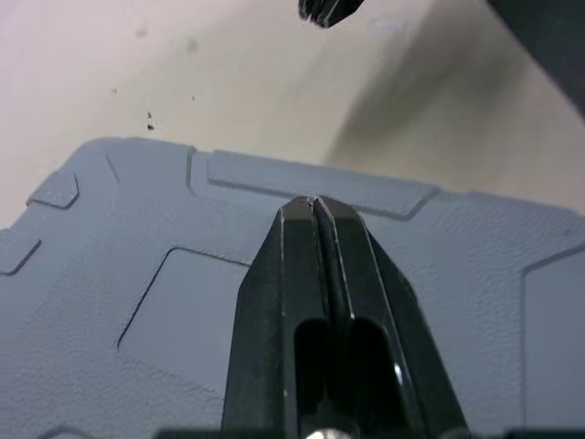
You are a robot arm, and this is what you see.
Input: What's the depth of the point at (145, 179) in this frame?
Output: approx. 5.0 in
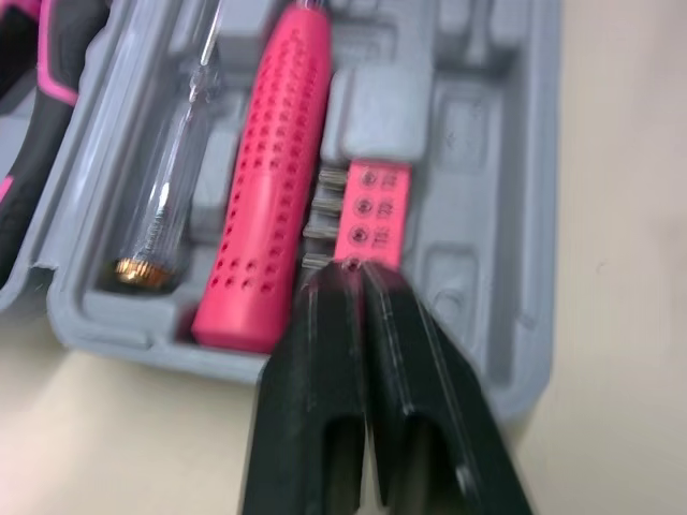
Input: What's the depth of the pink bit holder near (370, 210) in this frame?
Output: approx. 4.1 in
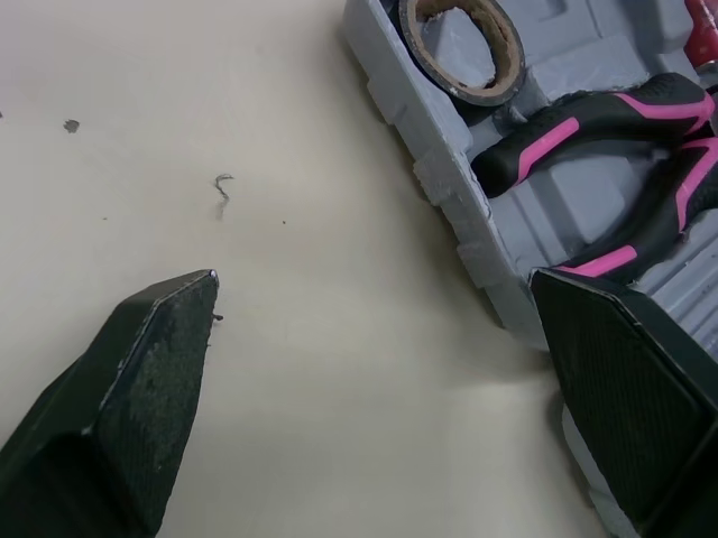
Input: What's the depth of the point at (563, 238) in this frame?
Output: approx. 5.2 in
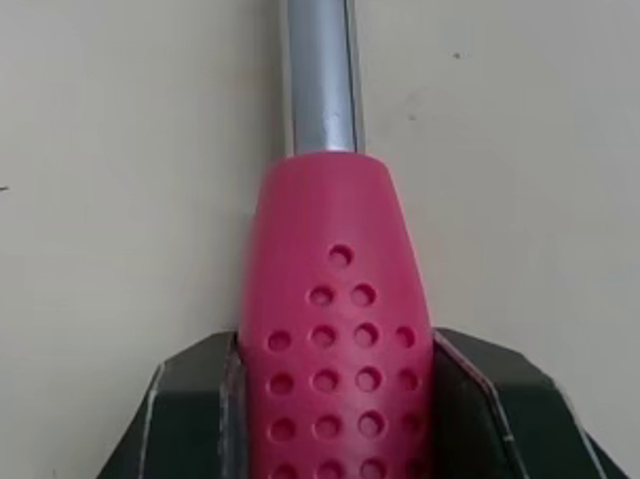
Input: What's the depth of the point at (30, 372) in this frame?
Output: approx. 4.0 in
